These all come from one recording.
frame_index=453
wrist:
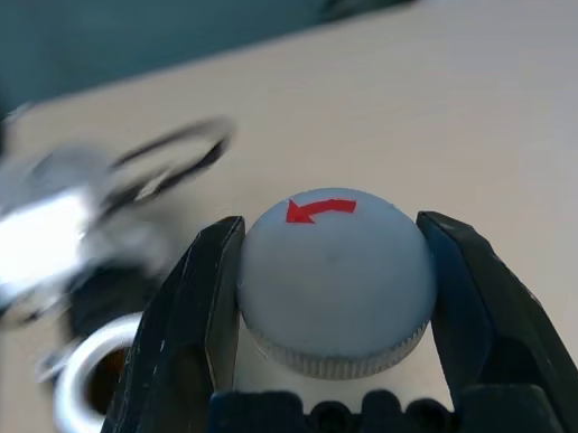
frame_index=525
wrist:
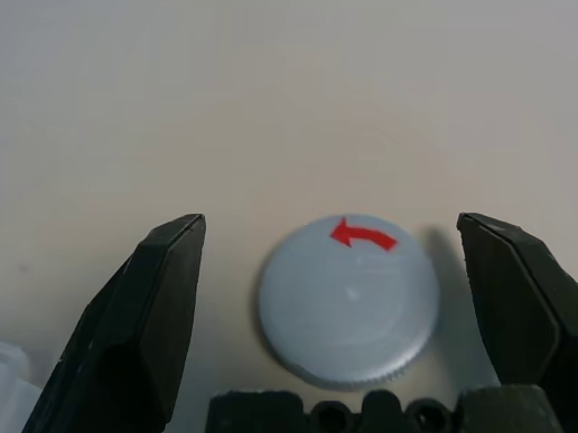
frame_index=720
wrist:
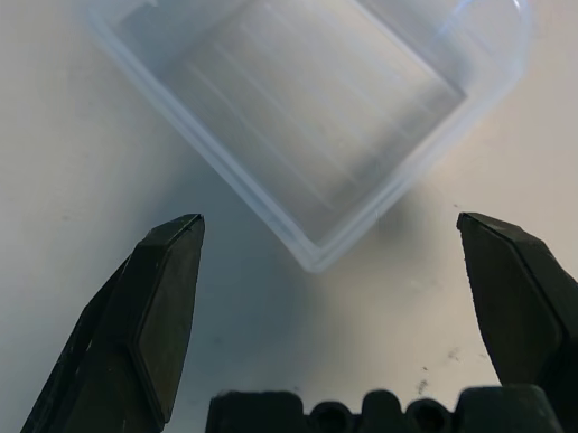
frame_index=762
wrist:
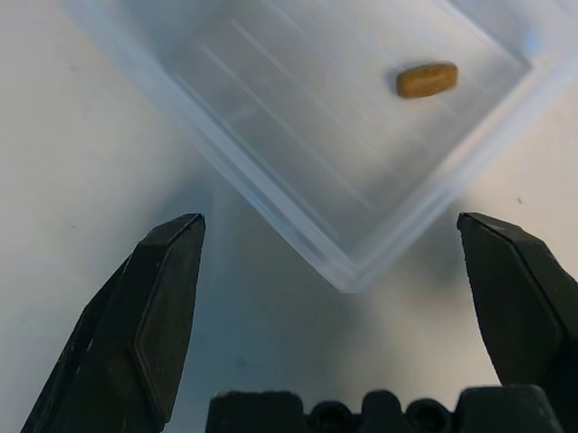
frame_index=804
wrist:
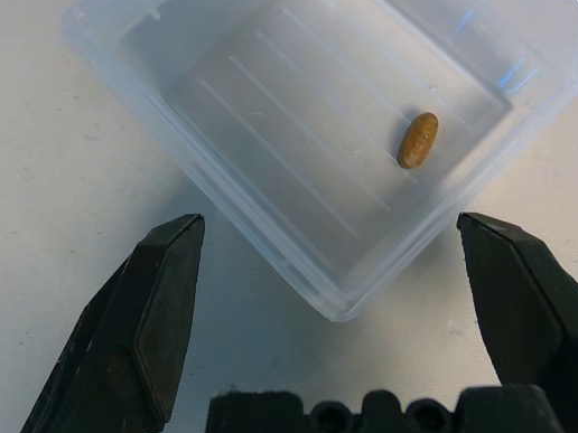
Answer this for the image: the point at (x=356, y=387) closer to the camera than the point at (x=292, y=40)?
yes
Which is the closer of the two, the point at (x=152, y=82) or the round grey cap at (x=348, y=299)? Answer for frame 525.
That's the round grey cap at (x=348, y=299).
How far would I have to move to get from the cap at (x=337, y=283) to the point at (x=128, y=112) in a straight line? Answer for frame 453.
I get 22.9in.
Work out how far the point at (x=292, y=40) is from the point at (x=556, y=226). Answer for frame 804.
It's about 4.3in.
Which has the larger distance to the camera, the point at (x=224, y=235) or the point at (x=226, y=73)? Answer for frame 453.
That would be the point at (x=226, y=73).
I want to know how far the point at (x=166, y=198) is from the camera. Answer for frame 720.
The point at (x=166, y=198) sits about 6.3in away.
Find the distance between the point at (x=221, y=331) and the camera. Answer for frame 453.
3.6in.
